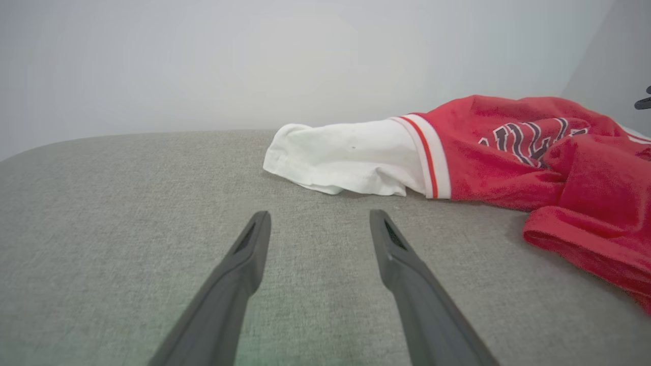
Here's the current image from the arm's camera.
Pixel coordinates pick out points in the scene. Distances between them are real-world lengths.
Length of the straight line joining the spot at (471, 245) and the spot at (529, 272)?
3.7 cm.
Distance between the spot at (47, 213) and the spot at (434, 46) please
54.8 cm.
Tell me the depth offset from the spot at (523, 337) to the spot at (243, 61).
28.1 cm.
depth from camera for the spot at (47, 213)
19.7 cm.
